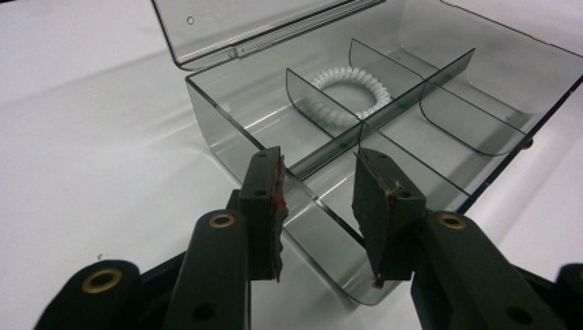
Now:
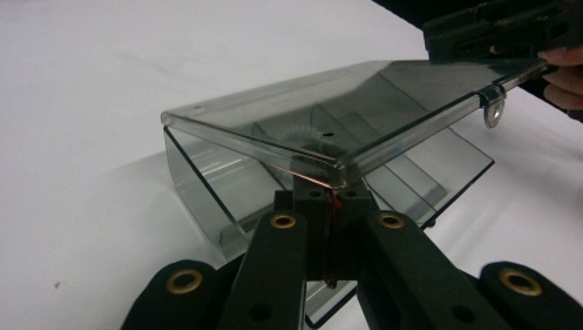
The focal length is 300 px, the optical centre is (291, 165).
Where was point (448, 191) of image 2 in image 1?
[532, 115]
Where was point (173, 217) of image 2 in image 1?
[213, 180]
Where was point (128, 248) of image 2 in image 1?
[169, 216]
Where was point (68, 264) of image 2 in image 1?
[110, 238]
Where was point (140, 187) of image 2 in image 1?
[175, 154]
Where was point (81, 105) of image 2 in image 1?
[107, 83]
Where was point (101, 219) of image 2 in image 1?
[138, 190]
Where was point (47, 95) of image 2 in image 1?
[74, 79]
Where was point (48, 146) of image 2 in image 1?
[80, 126]
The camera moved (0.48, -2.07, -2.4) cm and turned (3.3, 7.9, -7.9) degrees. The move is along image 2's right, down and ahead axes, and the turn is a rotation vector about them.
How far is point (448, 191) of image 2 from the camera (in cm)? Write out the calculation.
Match in image 1: (532, 115)
Lens distortion: small
With the camera's turn undone = (532, 115) rotated by (-3.3, -7.9, 7.9) degrees = (472, 164)
Parallax in y = 164 - 191 = -27 px
Pixels from centre = 164 - 165 = -1 px
Depth = (focal length * move down - pixels from centre * move ahead) / parallax = (300 * (-2.07) - (-1) * (-2.4)) / (-27) = (-621 - 2.4) / (-27) = -623.4 / (-27) = 23.1 cm
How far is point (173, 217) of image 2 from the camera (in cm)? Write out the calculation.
Match in image 1: (213, 180)
Lens distortion: small
With the camera's turn undone = (213, 180) rotated by (-3.3, -7.9, 7.9) degrees = (164, 184)
Parallax in y = 184 - 217 = -33 px
Pixels from centre = 184 - 165 = 19 px
Depth = (focal length * move down - pixels from centre * move ahead) / parallax = (300 * (-2.07) - 19 * (-2.4)) / (-33) = (-621 - (-45.6)) / (-33) = -575.4 / (-33) = 17.4 cm
